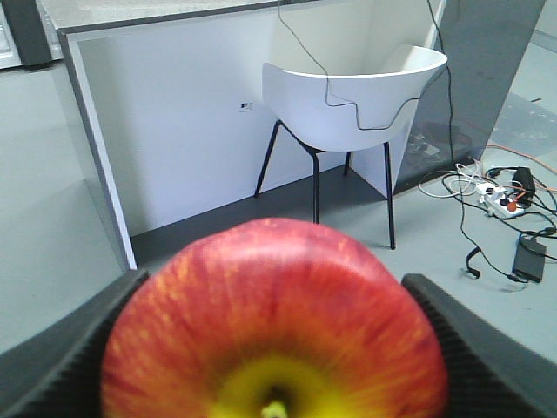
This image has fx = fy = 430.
**Question:** How much further from the camera does pixel (238,165) appear to be than the apple near (274,297) (feet)? Just the number.
**Answer:** 5.7

**Question:** Checking: how far is pixel (89,357) from my camera right now (feet)? Just the number.
**Answer:** 0.3

**Question:** How far is pixel (35,85) from where the picture was taken (feet)? Just the number.
**Answer:** 8.8

